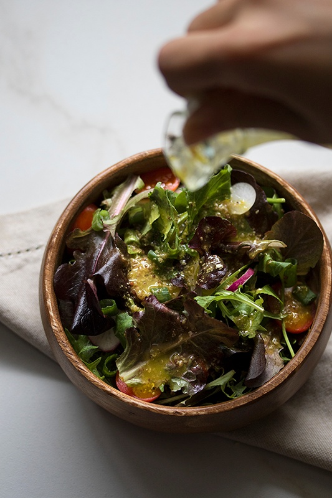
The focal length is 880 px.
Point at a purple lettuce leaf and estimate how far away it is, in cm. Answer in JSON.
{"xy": [174, 347], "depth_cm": 52.7}
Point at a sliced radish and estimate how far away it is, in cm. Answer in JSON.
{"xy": [106, 340], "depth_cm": 54.3}
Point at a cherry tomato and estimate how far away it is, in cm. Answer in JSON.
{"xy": [293, 311], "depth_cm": 55.1}
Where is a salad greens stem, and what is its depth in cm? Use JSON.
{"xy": [287, 339], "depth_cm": 54.0}
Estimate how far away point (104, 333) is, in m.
0.544
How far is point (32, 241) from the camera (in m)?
0.648
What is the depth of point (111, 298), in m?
0.549
